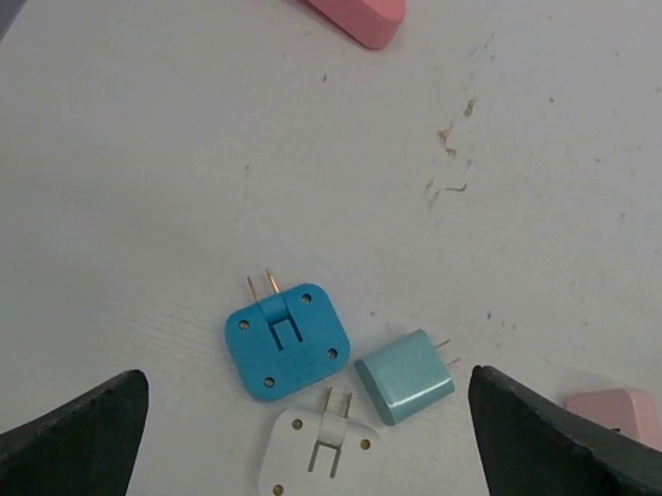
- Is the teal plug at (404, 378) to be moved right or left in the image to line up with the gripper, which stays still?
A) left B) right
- A
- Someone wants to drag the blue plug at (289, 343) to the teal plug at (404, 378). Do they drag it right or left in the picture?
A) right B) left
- A
